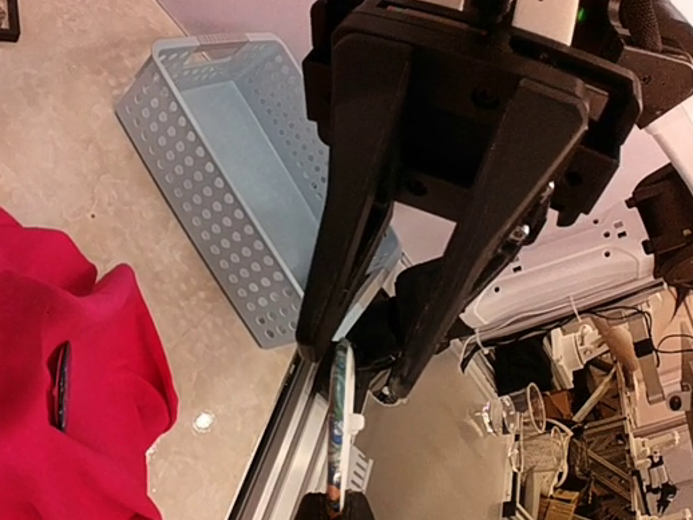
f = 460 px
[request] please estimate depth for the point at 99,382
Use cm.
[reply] about 25.1 centimetres
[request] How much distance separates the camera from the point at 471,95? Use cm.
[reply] about 11.3 centimetres
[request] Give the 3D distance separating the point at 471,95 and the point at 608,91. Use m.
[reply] about 0.042 metres
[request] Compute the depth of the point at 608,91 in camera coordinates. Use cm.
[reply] about 11.3 centimetres
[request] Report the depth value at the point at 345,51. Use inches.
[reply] about 4.3 inches
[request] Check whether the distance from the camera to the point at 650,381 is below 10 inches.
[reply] no
